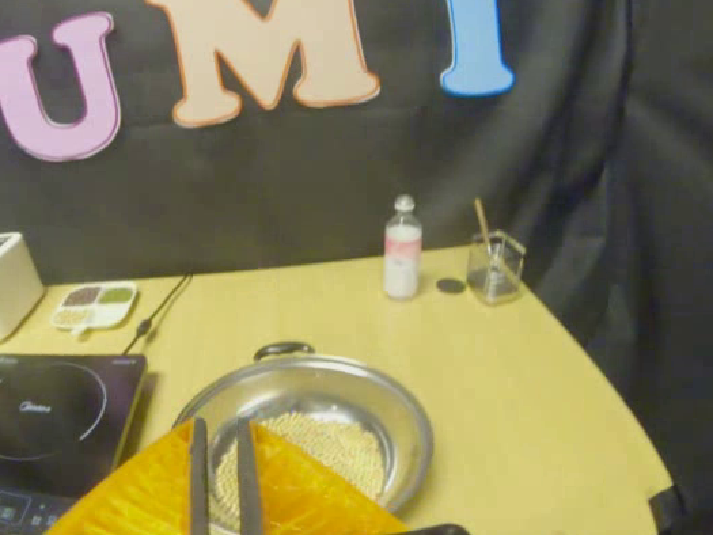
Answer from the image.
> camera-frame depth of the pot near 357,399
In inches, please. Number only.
19.4
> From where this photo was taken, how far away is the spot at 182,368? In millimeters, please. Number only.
588
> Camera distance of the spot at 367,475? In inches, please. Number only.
16.5
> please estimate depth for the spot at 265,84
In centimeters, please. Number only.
69.0
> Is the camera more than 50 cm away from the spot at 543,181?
Yes.
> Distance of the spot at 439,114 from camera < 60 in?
Yes.
